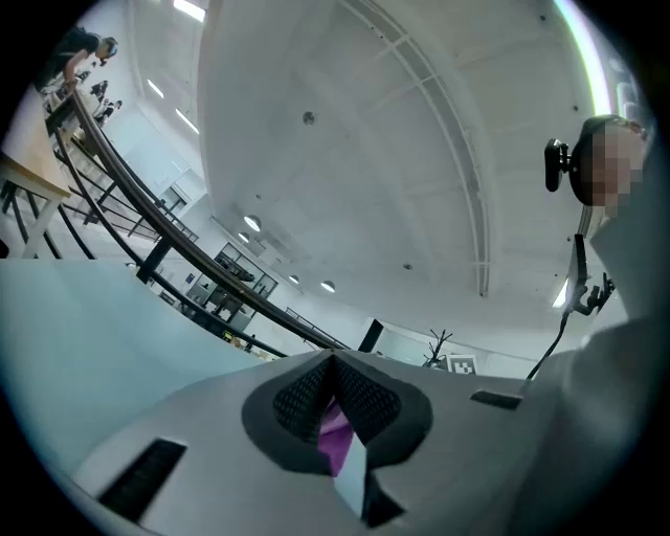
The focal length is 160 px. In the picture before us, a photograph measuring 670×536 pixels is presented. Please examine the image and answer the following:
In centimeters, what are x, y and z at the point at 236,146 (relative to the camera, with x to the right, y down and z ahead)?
(-188.0, -232.3, 225.9)

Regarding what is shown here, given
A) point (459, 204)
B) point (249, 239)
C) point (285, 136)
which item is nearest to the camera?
point (459, 204)

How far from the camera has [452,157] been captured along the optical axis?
1.584 m

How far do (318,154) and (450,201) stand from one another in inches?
95.85

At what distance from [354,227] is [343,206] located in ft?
1.939

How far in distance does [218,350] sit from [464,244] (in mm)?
3595

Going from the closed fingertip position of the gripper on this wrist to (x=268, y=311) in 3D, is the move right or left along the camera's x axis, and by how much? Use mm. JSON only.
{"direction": "left", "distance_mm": 375}

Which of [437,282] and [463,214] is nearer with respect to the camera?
[463,214]

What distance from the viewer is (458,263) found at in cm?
286.6

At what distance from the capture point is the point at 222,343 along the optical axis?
22.27 inches

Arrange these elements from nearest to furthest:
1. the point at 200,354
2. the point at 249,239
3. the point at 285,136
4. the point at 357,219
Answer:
1. the point at 200,354
2. the point at 285,136
3. the point at 357,219
4. the point at 249,239

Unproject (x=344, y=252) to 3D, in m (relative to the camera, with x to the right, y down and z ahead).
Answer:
(0.290, -0.448, 4.620)

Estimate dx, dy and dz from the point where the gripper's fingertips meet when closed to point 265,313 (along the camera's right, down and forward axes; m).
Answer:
(-0.392, 0.198, 0.702)

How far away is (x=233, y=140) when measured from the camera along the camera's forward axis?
2.071m

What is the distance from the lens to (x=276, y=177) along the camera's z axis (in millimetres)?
3339

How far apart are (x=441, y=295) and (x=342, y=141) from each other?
4.068 meters

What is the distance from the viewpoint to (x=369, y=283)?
5038 mm

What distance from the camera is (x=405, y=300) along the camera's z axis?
4090mm

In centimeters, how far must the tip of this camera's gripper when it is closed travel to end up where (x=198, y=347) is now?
61.3

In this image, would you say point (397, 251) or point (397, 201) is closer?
point (397, 201)

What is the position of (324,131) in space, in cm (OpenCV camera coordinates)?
(-18.4, -228.0, 214.2)

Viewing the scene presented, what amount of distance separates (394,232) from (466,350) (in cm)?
380.7

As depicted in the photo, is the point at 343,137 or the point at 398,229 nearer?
the point at 343,137

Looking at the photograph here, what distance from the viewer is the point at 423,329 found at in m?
3.479

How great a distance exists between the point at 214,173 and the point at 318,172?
2.320m

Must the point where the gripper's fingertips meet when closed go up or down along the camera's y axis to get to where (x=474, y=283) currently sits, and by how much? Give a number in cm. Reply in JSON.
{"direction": "down", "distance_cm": 29.7}

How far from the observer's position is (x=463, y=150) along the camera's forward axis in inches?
52.63
